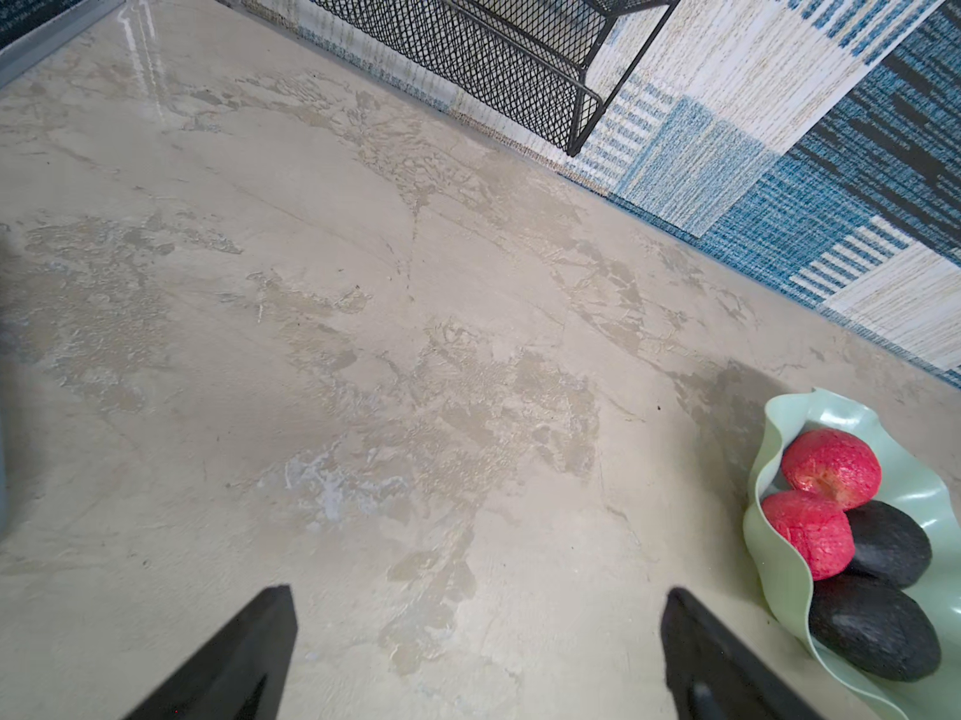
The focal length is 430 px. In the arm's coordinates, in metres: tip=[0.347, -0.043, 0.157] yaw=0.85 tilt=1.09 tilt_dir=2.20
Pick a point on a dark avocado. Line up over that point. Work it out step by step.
Dark avocado: pixel (865, 619)
Spot straight below the gripper: (358, 645)
Error right in the image ≈ 0.316 m
Error up in the image ≈ 0.013 m
Image right, in the arm's axes = (cos(yaw), sin(yaw)) = (cos(0.85), sin(0.85)) = (0.660, 0.751)
Image up, in the arm's axes = (-sin(yaw), cos(yaw)) = (-0.751, 0.660)
Move = error right · image right + error up · image up = 0.316 · (0.660, 0.751) + 0.013 · (-0.751, 0.660) = (0.199, 0.246) m
New position = tip + move = (0.347, -0.043) + (0.199, 0.246) = (0.546, 0.203) m
Distance to move = √(0.199² + 0.246²) = 0.316 m
Lined up before moving (within 0.02 m)? 0.316 ≥ 0.02, so no
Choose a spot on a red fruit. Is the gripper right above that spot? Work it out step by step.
Red fruit: pixel (806, 518)
Spot straight below the gripper: (358, 645)
Error right in the image ≈ 0.285 m
Error up in the image ≈ 0.068 m
Image right, in the arm's axes = (cos(yaw), sin(yaw)) = (cos(0.85), sin(0.85)) = (0.660, 0.751)
Image up, in the arm's axes = (-sin(yaw), cos(yaw)) = (-0.751, 0.660)
Move = error right · image right + error up · image up = 0.285 · (0.660, 0.751) + 0.068 · (-0.751, 0.660) = (0.137, 0.259) m
New position = tip + move = (0.347, -0.043) + (0.137, 0.259) = (0.484, 0.216) m
Distance to move = √(0.137² + 0.259²) = 0.293 m
Lined up (within 0.02 m)? 0.293 ≥ 0.02, so no
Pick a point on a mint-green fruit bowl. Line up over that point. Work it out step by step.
Mint-green fruit bowl: pixel (959, 714)
Spot straight below the gripper: (358, 645)
Error right in the image ≈ 0.384 m
Error up in the image ≈ -0.035 m
Image right, in the arm's axes = (cos(yaw), sin(yaw)) = (cos(0.85), sin(0.85)) = (0.660, 0.751)
Image up, in the arm's axes = (-sin(yaw), cos(yaw)) = (-0.751, 0.660)
Move = error right · image right + error up · image up = 0.384 · (0.660, 0.751) + (-0.035) · (-0.751, 0.660) = (0.280, 0.265) m
New position = tip + move = (0.347, -0.043) + (0.280, 0.265) = (0.627, 0.222) m
Distance to move = √(0.280² + 0.265²) = 0.386 m
Lined up before moving (within 0.02 m)? 0.386 ≥ 0.02, so no
